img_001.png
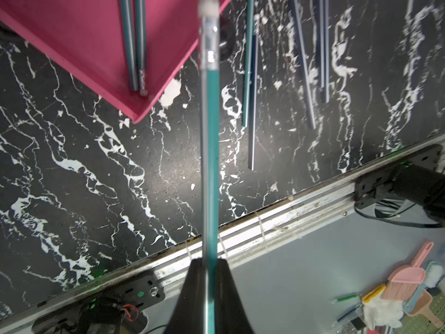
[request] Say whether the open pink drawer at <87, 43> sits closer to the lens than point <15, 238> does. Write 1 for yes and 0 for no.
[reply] 1
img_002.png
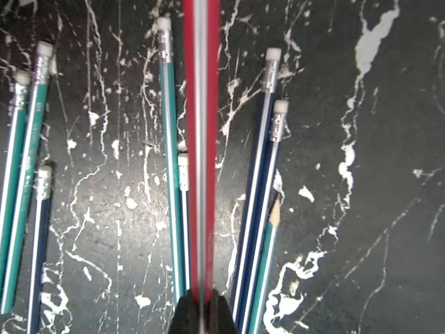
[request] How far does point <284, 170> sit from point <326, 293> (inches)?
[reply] 3.5
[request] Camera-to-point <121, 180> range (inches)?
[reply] 6.2
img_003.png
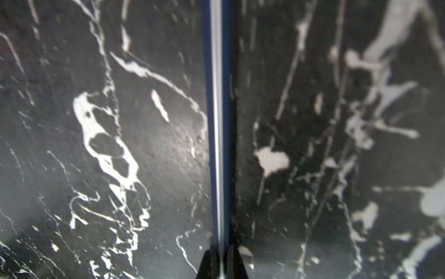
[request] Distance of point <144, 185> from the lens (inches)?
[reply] 3.5
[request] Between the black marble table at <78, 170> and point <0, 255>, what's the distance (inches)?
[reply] 7.8
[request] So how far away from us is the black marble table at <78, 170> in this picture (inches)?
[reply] 3.8
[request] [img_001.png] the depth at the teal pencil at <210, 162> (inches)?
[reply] 2.9
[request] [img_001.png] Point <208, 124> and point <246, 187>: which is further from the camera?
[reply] point <246, 187>
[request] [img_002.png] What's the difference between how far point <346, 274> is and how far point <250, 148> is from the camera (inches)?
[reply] 1.0
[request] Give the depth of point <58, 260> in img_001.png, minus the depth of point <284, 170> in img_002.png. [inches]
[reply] 4.3
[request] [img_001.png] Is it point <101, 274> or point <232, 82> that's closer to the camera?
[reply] point <232, 82>
